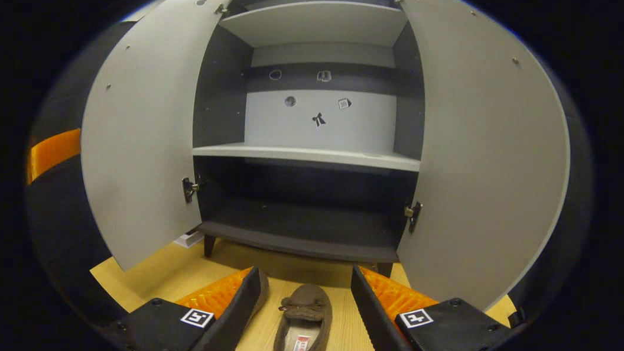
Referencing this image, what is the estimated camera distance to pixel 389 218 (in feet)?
1.46

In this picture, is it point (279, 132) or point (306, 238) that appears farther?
point (279, 132)

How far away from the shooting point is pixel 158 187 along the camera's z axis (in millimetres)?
267

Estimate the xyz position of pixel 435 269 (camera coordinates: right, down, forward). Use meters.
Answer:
(0.162, 0.131, 0.176)

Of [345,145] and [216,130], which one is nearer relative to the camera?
[216,130]

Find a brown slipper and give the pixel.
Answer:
[303,328]

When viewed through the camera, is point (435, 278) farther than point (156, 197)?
No

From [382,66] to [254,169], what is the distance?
0.58 m

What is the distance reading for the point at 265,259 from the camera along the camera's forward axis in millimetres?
434

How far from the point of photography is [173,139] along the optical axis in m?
0.30

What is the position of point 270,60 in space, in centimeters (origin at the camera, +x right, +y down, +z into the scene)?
(-13.8, -46.4, 53.6)

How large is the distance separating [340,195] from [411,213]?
304 millimetres

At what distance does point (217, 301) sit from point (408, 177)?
368mm

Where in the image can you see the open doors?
(146, 134)

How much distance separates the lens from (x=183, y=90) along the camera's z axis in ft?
0.96

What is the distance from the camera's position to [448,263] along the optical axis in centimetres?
15.4

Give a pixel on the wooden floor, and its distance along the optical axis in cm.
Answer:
(164, 276), 28.6 cm

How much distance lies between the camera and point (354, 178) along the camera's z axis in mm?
552

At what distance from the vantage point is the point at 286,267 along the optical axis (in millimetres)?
412

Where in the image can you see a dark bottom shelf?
[306,234]

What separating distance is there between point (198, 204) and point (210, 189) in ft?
0.20
